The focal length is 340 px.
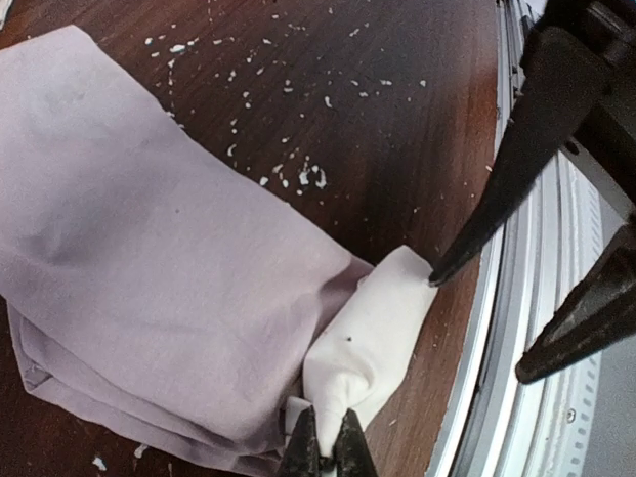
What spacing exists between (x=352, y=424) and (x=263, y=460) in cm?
4.4

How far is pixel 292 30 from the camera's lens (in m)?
0.165

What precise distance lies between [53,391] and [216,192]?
0.287 feet

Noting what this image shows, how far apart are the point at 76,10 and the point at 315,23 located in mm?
133

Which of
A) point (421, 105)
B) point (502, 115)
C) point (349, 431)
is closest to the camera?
point (349, 431)

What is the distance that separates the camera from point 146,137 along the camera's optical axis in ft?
0.366

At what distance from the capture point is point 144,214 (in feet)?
0.336

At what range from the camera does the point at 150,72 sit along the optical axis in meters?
0.125

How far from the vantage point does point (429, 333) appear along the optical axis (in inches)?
5.64

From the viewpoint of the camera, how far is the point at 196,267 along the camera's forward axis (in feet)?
0.344

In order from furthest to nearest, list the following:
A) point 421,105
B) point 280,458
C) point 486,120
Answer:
point 486,120 > point 421,105 > point 280,458

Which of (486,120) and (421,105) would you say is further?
(486,120)

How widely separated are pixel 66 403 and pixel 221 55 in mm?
155

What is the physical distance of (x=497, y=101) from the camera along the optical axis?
25.1cm

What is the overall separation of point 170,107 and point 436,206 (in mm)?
133

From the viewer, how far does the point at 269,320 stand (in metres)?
0.107

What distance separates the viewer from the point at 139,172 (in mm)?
106

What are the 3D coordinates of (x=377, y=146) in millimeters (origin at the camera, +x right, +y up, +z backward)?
(29, 45, -162)

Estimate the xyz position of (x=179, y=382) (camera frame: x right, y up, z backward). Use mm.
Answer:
(-42, -43, -92)

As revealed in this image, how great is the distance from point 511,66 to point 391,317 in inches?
13.24

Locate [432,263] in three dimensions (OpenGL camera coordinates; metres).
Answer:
(0.054, -0.012, -0.155)

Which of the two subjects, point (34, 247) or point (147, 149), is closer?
point (34, 247)

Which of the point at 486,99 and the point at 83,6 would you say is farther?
the point at 486,99
